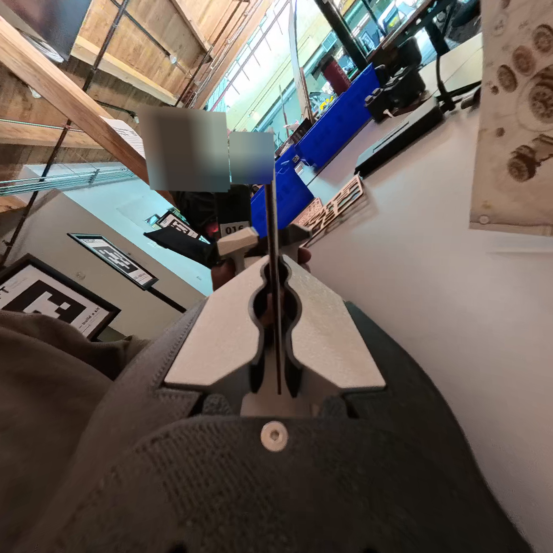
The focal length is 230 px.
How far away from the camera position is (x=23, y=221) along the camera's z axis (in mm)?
3467

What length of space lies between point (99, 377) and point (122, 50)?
16.672 ft

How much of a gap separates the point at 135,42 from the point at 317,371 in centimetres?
536.8

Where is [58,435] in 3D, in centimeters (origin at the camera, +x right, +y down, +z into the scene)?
(-21.7, 15.9, 23.1)

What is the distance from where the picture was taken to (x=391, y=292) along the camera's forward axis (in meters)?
0.183

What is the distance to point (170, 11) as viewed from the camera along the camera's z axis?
3621 millimetres

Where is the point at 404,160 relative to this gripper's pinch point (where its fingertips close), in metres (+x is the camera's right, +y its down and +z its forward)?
(0.177, -0.147, 0.170)

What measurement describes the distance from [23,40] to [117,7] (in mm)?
2305

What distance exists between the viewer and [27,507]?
7.33 inches

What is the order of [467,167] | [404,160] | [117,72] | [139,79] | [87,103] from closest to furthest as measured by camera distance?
[467,167] → [404,160] → [87,103] → [117,72] → [139,79]

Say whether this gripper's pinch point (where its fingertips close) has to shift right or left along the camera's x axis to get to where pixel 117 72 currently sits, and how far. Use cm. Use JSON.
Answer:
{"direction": "left", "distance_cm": 222.0}

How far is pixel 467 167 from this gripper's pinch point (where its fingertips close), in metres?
0.203

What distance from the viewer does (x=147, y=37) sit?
3.593 m

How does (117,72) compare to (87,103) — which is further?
(117,72)

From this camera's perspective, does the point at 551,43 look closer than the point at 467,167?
Yes

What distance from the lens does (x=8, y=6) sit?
1527 mm

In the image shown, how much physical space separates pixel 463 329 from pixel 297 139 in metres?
0.985

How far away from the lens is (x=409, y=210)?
235 mm

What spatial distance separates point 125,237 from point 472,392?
473.8cm

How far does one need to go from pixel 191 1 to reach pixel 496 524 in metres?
6.066

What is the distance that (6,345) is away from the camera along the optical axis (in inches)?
10.37

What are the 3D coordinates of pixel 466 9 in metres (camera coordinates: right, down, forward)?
(1.567, -2.209, 1.916)

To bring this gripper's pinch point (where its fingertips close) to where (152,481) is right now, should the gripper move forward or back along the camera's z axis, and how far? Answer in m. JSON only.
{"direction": "back", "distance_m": 0.109}

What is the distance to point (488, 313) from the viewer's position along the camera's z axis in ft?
0.401

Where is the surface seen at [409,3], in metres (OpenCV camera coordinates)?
(1.846, -3.781, 3.215)

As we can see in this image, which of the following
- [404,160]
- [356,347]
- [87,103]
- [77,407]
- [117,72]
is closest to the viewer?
[356,347]

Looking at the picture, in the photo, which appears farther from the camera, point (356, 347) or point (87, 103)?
point (87, 103)
